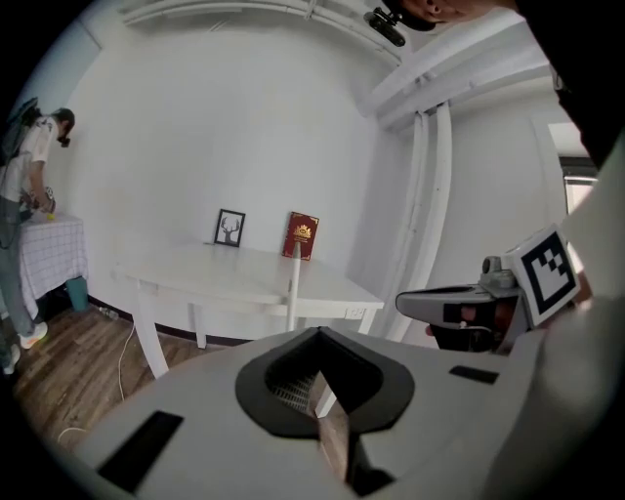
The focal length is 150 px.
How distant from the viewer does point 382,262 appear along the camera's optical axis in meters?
1.143

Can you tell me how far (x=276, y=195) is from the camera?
0.826 meters

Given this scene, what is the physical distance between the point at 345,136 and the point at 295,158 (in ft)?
1.369

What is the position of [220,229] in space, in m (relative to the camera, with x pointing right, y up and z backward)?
(-0.542, 0.129, -0.758)

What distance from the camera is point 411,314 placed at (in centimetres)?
13.1

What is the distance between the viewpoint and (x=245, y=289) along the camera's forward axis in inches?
13.09

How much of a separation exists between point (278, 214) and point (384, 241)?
2.721 feet

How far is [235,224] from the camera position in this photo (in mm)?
783

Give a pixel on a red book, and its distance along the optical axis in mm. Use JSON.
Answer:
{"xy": [301, 237], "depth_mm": 880}

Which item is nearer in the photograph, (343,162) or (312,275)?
(312,275)

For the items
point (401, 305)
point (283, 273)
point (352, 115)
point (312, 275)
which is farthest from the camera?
point (352, 115)

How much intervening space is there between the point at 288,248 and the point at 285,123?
0.798 metres

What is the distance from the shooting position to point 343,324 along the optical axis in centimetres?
110.5

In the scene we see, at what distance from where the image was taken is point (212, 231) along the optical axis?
75.2 cm

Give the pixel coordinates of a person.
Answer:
[24,196]

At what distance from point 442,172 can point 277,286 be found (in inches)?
37.18

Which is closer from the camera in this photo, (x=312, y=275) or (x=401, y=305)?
(x=401, y=305)

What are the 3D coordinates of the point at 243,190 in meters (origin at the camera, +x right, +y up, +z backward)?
(-0.407, 0.348, -0.764)

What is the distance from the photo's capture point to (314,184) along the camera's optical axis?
2.880 ft
